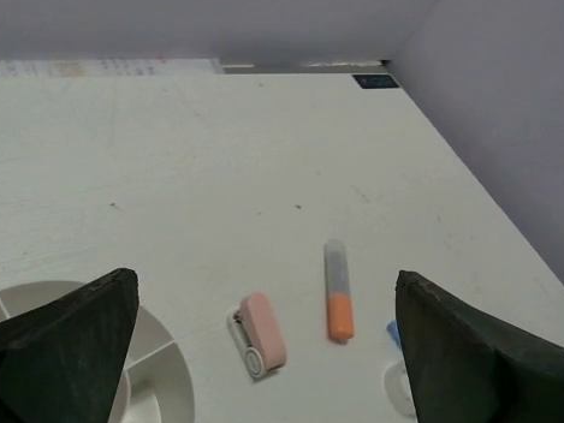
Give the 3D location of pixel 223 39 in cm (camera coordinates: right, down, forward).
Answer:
(-7.9, -23.1, 63.9)

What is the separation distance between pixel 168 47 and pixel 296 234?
11.51 inches

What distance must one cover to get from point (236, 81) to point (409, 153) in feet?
0.945

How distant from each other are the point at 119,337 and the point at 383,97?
2.420 ft

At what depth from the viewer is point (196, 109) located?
0.566 metres

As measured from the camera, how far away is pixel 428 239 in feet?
2.052

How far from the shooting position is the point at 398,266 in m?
0.567

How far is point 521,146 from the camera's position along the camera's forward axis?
2.550ft

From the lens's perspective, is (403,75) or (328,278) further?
(403,75)

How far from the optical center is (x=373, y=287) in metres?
0.526

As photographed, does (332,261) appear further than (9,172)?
Yes

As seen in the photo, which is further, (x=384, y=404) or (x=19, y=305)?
(x=384, y=404)

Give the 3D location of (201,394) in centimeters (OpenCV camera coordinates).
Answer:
(-6.4, 14.5, 36.9)

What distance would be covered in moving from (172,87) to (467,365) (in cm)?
54.0

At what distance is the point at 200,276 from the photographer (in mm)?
432

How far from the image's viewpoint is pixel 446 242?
2.103 ft

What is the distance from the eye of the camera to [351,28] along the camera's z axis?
0.772 m

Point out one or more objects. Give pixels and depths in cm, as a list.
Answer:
- clip (261, 332): 38.6 cm
